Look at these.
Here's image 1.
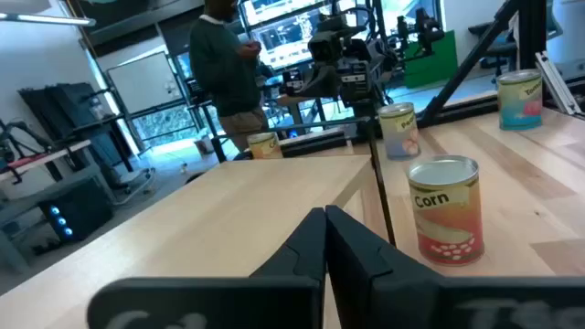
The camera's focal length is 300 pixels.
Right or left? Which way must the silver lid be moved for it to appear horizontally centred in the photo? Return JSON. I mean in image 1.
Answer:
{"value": "left"}
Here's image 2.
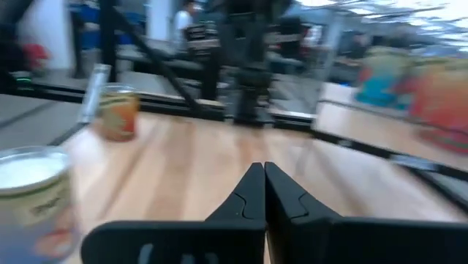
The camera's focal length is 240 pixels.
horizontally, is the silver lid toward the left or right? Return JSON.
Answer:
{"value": "left"}
